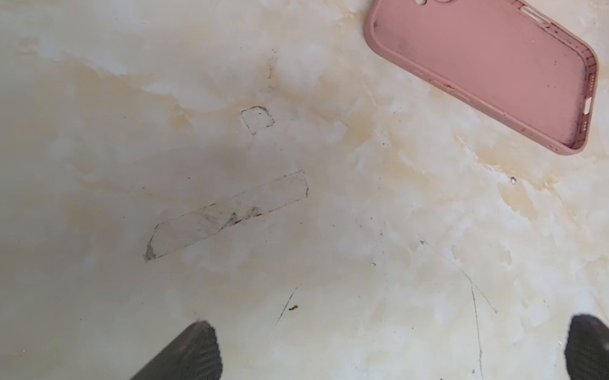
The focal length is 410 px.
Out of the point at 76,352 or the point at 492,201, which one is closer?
the point at 76,352

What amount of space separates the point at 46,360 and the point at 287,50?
145 mm

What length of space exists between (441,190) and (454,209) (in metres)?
0.012

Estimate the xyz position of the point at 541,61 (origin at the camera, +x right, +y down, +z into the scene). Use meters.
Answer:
(0.149, -0.074, 0.224)

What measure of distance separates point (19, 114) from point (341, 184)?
13.1cm

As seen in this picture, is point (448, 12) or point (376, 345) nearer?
point (376, 345)

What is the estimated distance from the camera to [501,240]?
0.210 metres

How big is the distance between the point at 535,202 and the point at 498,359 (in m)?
0.080

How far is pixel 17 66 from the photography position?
0.606ft

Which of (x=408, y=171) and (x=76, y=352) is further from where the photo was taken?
(x=408, y=171)

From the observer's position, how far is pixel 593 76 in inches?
8.85

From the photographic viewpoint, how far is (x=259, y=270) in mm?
191

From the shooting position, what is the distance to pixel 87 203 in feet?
0.605

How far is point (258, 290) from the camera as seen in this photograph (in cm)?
19.1

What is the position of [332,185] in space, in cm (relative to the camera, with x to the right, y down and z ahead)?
(1.5, -0.3, 19.9)

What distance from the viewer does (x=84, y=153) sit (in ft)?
0.609

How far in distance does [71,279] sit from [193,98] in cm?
7.8

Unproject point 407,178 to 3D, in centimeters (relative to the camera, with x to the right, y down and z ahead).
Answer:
(5.4, -0.6, 20.5)

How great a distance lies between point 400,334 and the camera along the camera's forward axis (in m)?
0.198

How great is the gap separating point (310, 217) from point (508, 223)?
0.109 m

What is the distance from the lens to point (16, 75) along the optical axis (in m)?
0.184
